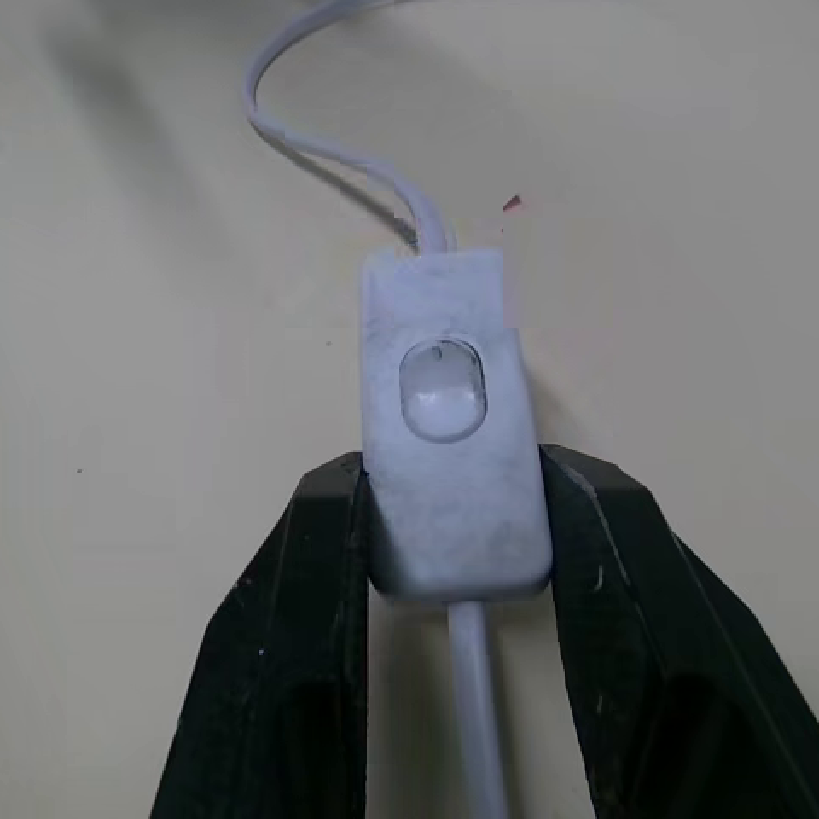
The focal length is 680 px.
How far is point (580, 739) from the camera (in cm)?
7.6
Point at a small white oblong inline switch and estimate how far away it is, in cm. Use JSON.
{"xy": [441, 379], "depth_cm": 9.5}
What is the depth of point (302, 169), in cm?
18.4
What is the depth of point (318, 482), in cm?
8.4
